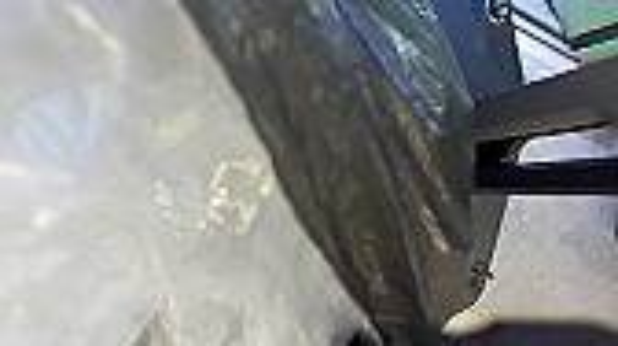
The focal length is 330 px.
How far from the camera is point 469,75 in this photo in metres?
0.55

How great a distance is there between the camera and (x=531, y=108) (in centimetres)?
20.5

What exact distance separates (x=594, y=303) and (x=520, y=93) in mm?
1340

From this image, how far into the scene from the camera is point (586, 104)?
0.18 metres

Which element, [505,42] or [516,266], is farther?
[516,266]

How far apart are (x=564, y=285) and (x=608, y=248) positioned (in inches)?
9.48

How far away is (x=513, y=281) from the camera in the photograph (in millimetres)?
1024

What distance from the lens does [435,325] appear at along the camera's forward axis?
123 millimetres

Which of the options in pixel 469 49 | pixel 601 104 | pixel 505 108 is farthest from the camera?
pixel 469 49

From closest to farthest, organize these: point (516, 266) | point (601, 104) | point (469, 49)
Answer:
point (601, 104) < point (469, 49) < point (516, 266)

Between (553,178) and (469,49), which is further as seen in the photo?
(469,49)

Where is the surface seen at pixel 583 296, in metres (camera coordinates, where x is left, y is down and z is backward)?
(-0.918, 0.413, -1.116)

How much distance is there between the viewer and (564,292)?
108.9cm

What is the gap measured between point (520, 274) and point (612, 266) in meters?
0.42

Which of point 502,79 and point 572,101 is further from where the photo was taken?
point 502,79

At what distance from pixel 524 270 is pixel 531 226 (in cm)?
14.1

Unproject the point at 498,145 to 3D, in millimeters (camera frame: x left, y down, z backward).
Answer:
(-124, -18, -218)

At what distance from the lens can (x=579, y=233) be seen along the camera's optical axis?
3.647 feet

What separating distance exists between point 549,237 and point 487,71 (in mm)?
786

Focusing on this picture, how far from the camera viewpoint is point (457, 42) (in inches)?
21.62

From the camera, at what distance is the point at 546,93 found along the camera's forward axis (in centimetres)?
19.8

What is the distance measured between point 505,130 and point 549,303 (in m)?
1.15

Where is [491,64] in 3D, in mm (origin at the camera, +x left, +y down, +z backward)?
(-316, -189, -579)
